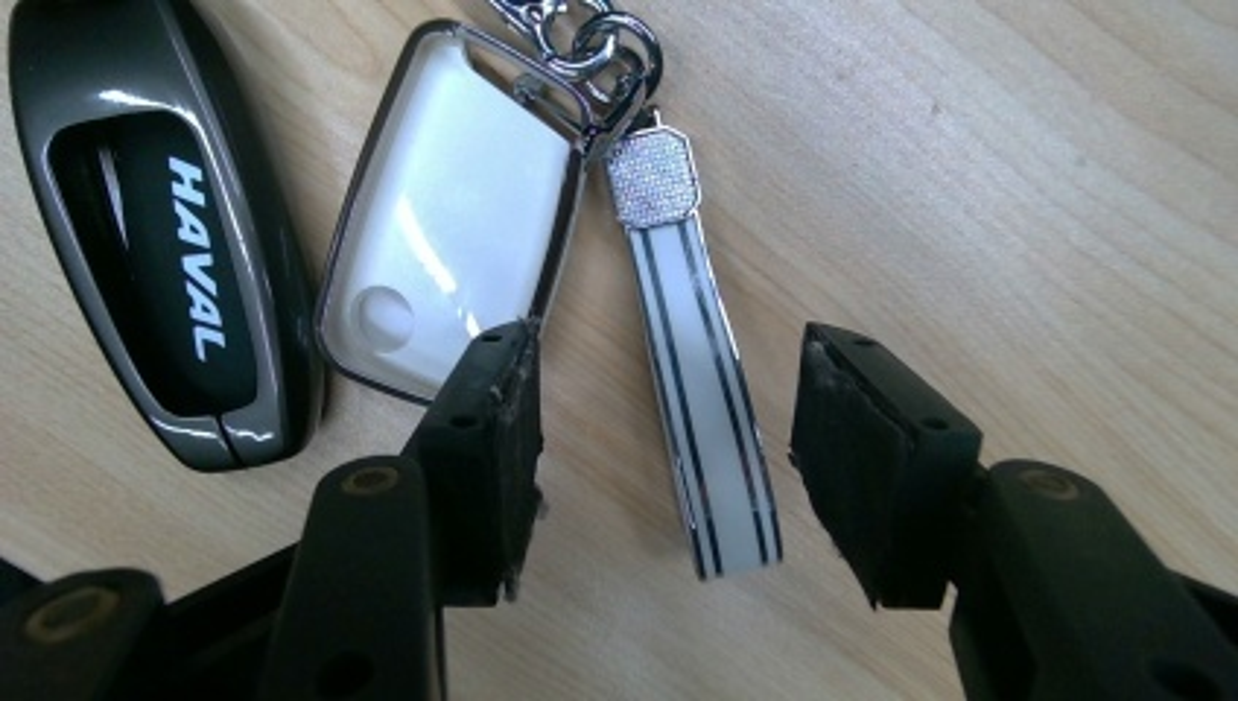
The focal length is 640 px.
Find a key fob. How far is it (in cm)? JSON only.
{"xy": [156, 188], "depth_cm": 11.3}
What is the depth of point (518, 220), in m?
0.114
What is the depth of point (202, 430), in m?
0.122
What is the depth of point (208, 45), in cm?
10.9
